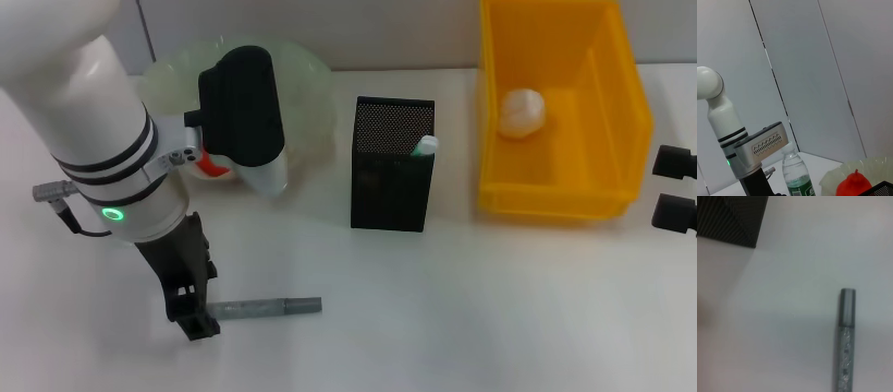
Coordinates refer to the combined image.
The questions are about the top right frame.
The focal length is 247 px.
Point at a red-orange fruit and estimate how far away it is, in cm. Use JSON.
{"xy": [853, 183], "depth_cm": 54.8}
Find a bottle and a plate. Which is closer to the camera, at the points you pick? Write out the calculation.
Bottle: pixel (795, 175), depth ≈ 58.1 cm
Plate: pixel (871, 167), depth ≈ 64.8 cm
Compare the depths: 58.1 < 64.8
Closer: bottle
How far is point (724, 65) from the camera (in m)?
0.978
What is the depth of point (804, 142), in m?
1.018
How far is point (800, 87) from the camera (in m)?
0.905
